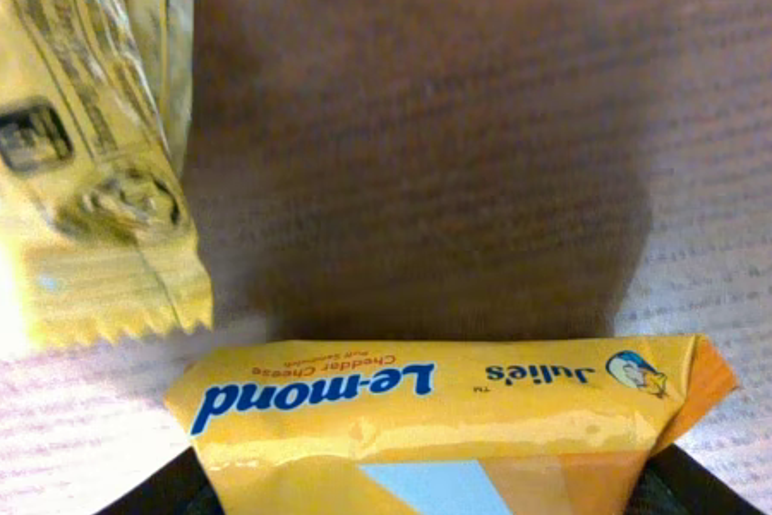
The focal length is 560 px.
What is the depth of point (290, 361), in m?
0.075
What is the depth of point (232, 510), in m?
0.067
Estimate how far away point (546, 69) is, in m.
0.073
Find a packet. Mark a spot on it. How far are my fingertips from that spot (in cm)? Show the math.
Where the fingertips would meet: pixel (429, 428), depth: about 9.5 cm
Packet: pixel (367, 438), depth: about 6.5 cm
Forward = object depth - fingertip depth = 6.5 - 9.5 = -3.0 cm
Right of the fingertips: about -0.7 cm
Down from the fingertips: about -1.0 cm
Straight-line distance = sqrt(forward^2 + right^2 + down^2) = sqrt((-3.0)^2 + (-0.7)^2 + (-1.0)^2) = 3.2 cm
